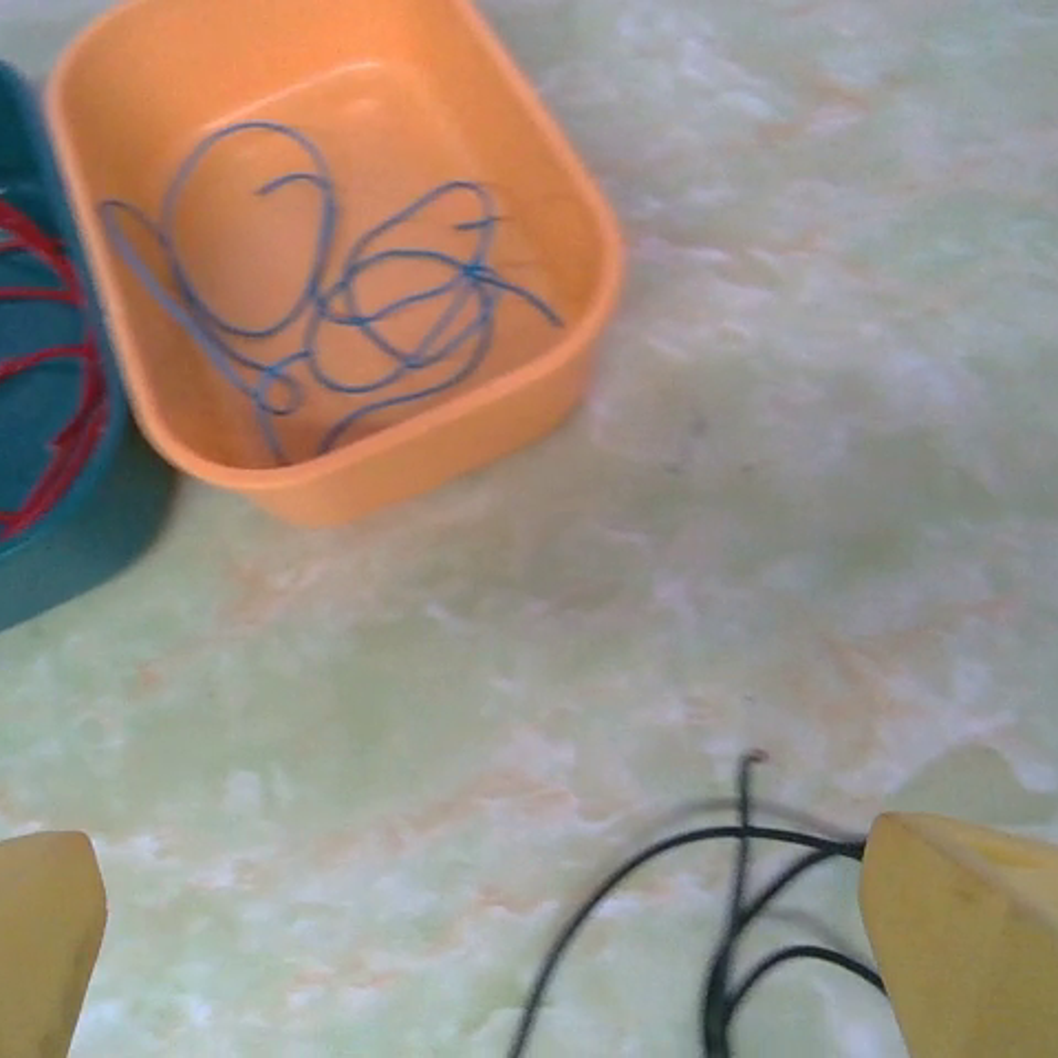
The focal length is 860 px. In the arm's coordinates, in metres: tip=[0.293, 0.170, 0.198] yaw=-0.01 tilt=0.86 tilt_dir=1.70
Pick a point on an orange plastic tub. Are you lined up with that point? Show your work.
Orange plastic tub: at (411, 100)
Going straight down, the gripper lands at: (578, 892)
Offset right in the picture: about -0.050 m
Offset up in the picture: about 0.330 m
Picture right, in the arm's axes = (cos(yaw), sin(yaw)) = (cos(-0.01), sin(-0.01)) = (1.000, -0.010)
Picture up, in the arm's axes = (-sin(yaw), cos(yaw)) = (0.010, 1.000)
Move = offset right * picture right + offset up * picture up = -0.050 * (1.000, -0.010) + 0.330 * (0.010, 1.000) = (-0.047, 0.331) m
Goal = tip + move = (0.293, 0.170) + (-0.047, 0.331) = (0.246, 0.501) m
Length of the move = sqrt((-0.047)^2 + 0.331^2) = 0.334 m
Lined up (within 0.02 m)? 0.334 >= 0.02, so no
